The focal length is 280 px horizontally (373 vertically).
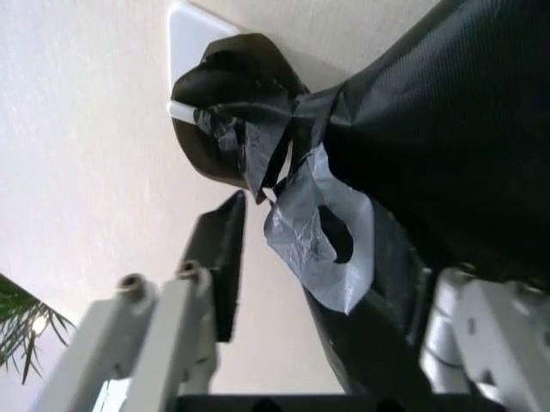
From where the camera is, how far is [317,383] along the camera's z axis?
31.5cm

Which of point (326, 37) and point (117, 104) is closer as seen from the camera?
point (326, 37)

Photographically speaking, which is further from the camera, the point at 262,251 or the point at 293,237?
the point at 262,251

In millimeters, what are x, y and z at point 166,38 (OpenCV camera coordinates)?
(-66, -80, 174)

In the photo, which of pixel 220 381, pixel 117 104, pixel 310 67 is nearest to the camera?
pixel 310 67

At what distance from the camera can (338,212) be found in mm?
121

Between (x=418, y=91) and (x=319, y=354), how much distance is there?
0.750ft

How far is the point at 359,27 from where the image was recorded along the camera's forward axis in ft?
0.46

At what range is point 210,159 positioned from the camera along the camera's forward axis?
0.15 meters

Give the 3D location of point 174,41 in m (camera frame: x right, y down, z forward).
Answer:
(-0.062, -0.079, 0.174)

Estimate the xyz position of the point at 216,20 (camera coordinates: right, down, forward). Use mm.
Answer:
(-33, -83, 162)

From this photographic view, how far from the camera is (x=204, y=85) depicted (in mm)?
129

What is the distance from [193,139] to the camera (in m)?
0.15

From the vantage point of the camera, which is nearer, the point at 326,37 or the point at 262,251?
the point at 326,37

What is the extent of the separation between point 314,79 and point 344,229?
0.07 metres

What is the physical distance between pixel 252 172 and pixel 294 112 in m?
0.03

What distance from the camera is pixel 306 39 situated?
150 millimetres

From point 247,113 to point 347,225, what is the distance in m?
0.06

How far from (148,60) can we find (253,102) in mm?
105

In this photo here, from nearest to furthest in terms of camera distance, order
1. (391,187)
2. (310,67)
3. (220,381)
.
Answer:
(391,187), (310,67), (220,381)

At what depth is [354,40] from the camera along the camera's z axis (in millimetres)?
143

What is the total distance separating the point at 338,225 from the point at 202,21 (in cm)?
12.0

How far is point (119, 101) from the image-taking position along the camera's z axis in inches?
8.45
